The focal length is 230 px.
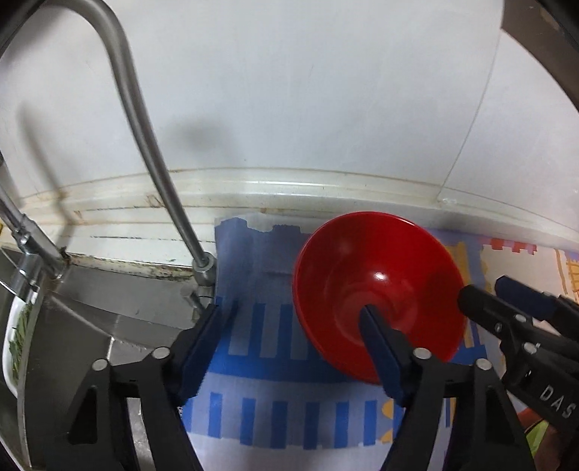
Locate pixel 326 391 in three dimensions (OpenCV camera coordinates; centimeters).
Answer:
(2.6, 11.1, 13.7)

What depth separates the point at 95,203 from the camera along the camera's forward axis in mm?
214

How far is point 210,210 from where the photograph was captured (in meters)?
0.219

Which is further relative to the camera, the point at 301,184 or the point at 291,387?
the point at 301,184

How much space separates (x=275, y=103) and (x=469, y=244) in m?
0.253

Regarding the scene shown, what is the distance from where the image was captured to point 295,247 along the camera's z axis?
20.4 cm

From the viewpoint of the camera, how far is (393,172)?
19.2 centimetres

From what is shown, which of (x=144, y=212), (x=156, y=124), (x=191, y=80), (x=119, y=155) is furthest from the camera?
(x=144, y=212)

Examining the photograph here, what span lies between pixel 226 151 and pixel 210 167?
0.081 ft

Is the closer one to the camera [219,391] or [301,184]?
[219,391]

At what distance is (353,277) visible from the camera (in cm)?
17.5

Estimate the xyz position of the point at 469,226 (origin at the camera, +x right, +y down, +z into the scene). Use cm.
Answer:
(21.2, -1.3, 21.3)

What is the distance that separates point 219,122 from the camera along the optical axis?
0.163m

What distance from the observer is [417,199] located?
205 mm

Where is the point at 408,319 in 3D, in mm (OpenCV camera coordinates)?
(92, 64, 153)

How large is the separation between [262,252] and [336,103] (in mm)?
138

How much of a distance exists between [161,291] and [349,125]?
0.225 m

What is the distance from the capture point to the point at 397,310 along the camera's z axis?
6.41 inches

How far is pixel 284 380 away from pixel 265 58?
0.735 ft

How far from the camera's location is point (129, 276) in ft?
0.677

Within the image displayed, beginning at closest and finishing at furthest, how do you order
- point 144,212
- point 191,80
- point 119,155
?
point 191,80
point 119,155
point 144,212

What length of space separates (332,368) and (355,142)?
176mm

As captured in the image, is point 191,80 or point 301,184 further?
point 301,184
